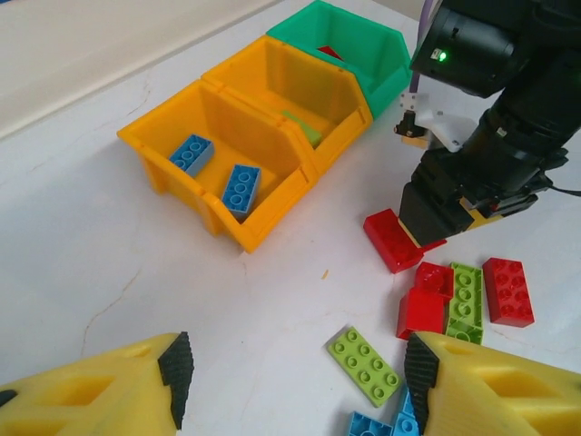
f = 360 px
[request] How far in the gripper's pointing direction does the blue lego at x=361, y=421 lie beyond the fingertips?
[reply] 4.5 in.
[request] The distance from the gripper fingertips to the blue brick at x=194, y=153 is what?
[reply] Around 14.6 in to the blue brick at x=194, y=153.
[request] For alignment with the blue lego at x=361, y=421, would you move the gripper left or right?
[reply] Right!
